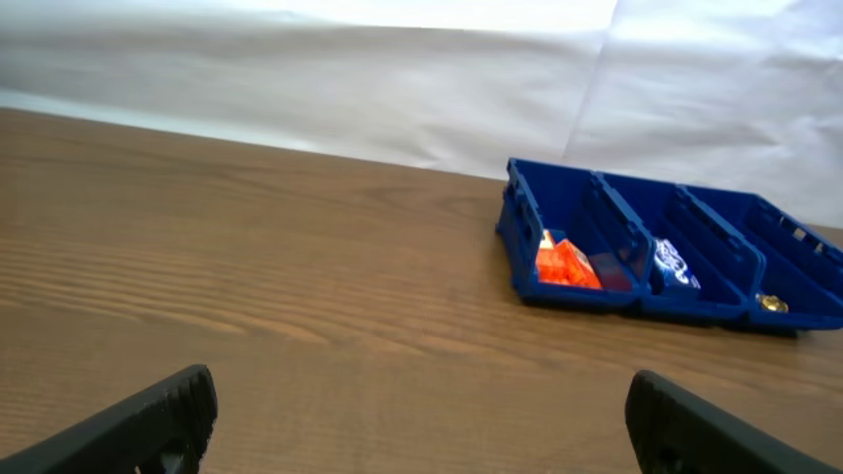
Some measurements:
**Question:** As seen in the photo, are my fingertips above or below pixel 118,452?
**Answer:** above

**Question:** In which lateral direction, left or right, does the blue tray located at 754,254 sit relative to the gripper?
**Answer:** right

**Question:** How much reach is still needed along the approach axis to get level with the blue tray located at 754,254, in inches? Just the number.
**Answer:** 10.4

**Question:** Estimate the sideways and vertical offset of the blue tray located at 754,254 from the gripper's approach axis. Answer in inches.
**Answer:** right 10.8, down 3.9

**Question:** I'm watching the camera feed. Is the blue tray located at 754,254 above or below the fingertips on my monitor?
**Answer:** above

